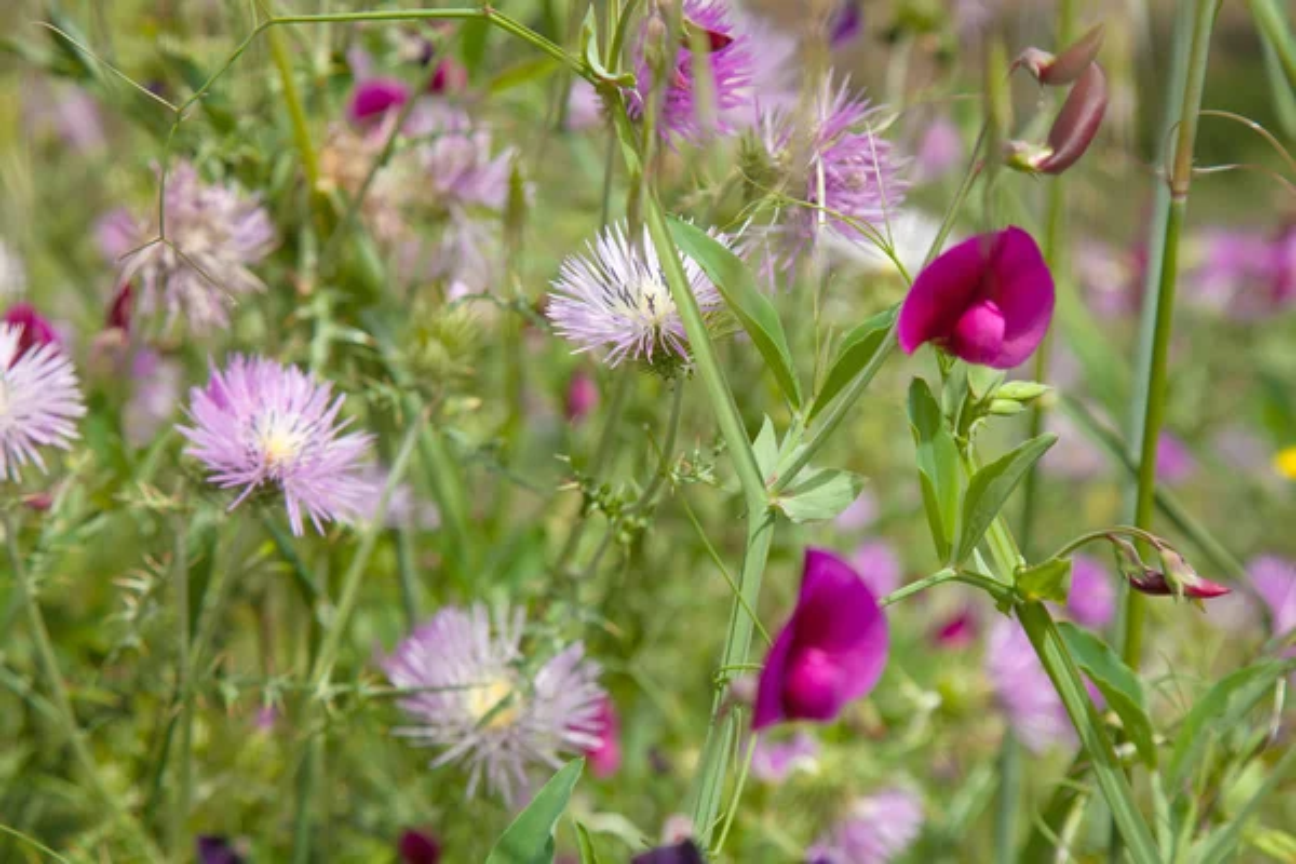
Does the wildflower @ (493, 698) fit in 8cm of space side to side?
yes
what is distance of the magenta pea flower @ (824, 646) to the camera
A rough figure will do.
Around 31cm.
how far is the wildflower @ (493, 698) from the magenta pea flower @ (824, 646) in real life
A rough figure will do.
~14cm
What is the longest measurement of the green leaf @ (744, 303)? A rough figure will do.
Looks like 4cm.
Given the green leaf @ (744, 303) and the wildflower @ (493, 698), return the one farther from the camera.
The wildflower sits farther back.
